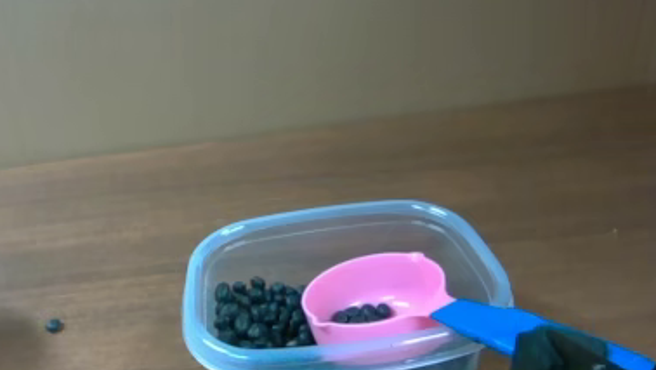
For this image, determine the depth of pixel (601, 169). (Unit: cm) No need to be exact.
52 cm
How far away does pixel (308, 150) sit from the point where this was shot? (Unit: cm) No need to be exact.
59 cm
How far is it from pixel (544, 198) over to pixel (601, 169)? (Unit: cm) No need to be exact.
8 cm
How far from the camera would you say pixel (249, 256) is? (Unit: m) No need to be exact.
0.34 m
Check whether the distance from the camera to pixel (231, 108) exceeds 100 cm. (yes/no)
no
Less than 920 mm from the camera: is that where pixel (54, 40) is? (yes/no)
yes
